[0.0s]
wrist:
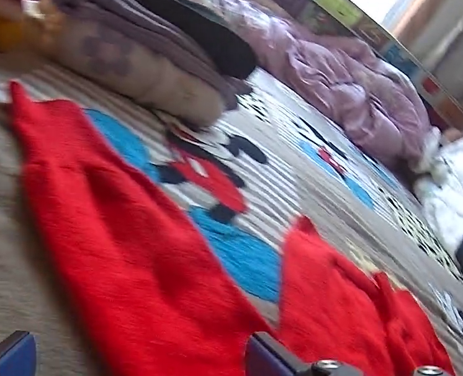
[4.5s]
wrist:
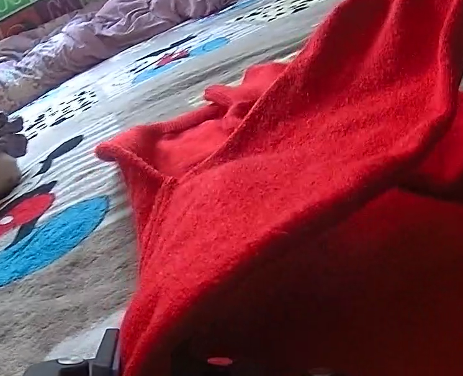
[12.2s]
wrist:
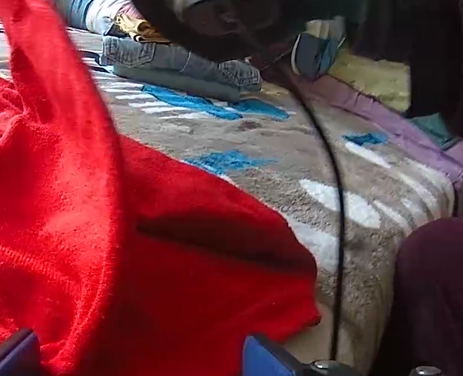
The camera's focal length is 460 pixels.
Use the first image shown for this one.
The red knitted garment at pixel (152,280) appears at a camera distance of 23.9 centimeters.
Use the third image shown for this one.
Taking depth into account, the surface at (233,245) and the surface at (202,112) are 30.4 centimeters apart.
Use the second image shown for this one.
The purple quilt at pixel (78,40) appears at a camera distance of 139.7 centimeters.
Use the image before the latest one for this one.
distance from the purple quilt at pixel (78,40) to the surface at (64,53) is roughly 6.6 centimeters
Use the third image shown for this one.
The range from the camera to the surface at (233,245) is 24.6 centimeters.
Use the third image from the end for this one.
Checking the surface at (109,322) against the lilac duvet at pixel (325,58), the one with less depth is the surface at (109,322).
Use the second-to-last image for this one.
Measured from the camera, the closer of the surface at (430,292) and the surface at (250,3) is the surface at (430,292).
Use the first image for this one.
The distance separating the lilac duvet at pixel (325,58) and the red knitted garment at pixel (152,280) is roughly 152.7 centimeters.
